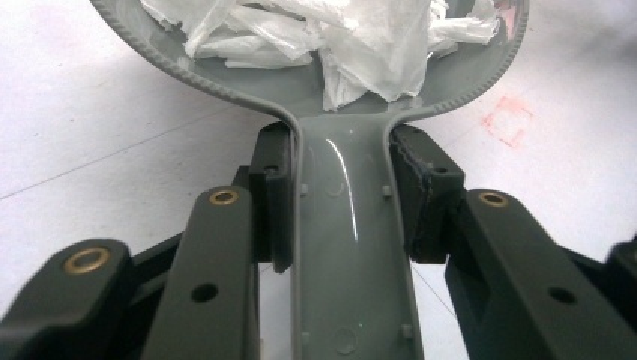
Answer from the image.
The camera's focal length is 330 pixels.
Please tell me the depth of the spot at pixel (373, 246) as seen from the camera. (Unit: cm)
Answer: approx. 8 centimetres
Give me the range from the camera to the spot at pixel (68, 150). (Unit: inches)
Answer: approx. 6 inches
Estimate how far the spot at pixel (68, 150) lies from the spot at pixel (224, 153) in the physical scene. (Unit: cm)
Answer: approx. 8 centimetres
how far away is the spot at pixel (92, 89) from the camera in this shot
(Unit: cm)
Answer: approx. 18 centimetres
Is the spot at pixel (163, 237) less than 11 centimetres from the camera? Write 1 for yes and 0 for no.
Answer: 0
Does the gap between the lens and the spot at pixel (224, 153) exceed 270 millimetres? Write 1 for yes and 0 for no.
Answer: 0
